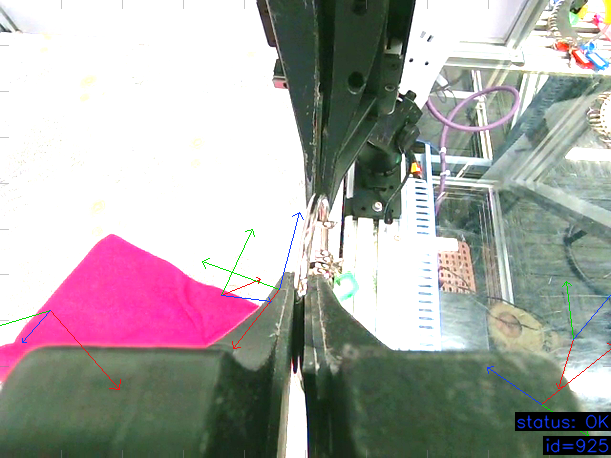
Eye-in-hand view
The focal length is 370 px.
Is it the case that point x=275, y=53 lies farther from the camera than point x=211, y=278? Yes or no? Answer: Yes
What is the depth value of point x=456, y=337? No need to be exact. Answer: 0.47 m
